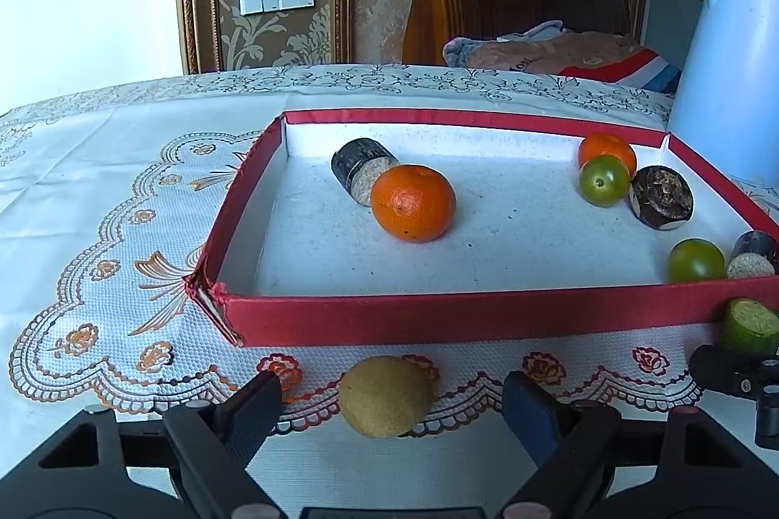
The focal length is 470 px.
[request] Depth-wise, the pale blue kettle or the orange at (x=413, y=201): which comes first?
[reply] the orange
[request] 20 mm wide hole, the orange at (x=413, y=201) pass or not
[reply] no
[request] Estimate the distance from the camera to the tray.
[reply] 225 mm
